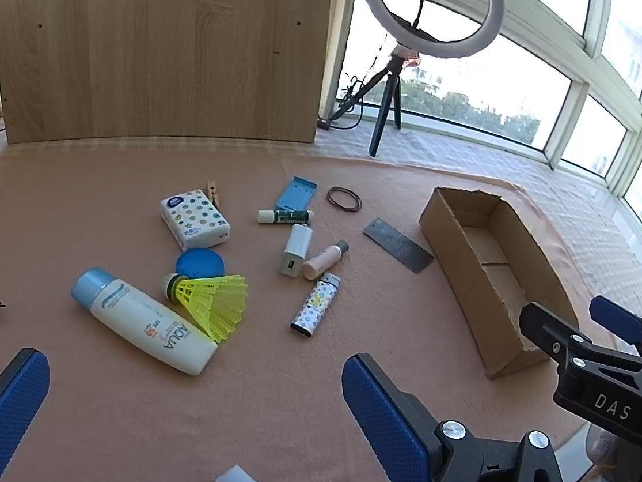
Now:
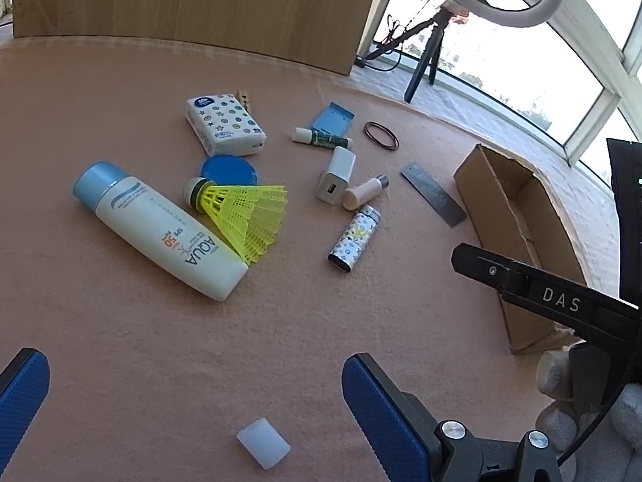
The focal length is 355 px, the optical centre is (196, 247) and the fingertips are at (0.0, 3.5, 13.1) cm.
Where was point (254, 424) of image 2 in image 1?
[230, 470]
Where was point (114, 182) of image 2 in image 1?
[103, 285]
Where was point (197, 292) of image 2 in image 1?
[176, 369]
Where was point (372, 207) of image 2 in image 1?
[332, 273]
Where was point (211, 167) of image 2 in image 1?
[184, 261]
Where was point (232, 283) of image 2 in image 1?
[205, 359]
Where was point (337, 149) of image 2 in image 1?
[294, 227]
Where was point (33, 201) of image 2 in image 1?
[40, 303]
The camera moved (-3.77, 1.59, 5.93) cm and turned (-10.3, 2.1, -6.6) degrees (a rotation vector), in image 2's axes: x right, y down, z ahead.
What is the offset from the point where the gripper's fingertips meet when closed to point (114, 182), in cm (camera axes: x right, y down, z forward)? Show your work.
In image 1: (103, 285)
Lens distortion: too large to triangulate
Depth: about 26.3 cm
Right of the camera: about -6.3 cm
Down from the camera: about -5.0 cm
From the fingertips = (right, down, depth) - fingertips = (-6.3, -5.0, 26.3) - (0.0, 3.5, 13.1) = (-6.3, -8.5, 13.2) cm
Between the fingers? no
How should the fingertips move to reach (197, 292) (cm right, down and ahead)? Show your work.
In image 1: (176, 369)
Lens distortion: small
Without the rotation = (176, 369) rotated by (10.3, -2.1, 6.6) degrees = (154, 298)
Shift in x = 154 - 197 = -43 px
Pixels from centre = 154 - 196 = -42 px
Depth = (focal length * move right - pixels from centre * move ahead) / shift = (355 * (-3.77) - (-42) * 5.93) / (-43) = (-1338.35 - (-249.06)) / (-43) = -1089.29 / (-43) = 25.3 cm
Right of the camera = (x - centre x) * depth / focal length = (197 - 196) * 25.3 / 355 = 0.1 cm
Down from the camera = (y - centre y) * depth / focal length = (292 - 247) * 25.3 / 355 = 3.2 cm
From the fingertips = (right, down, depth) - fingertips = (0.1, 3.2, 25.3) - (0.0, 3.5, 13.1) = (0.1, -0.3, 12.2) cm
Between the fingers? no
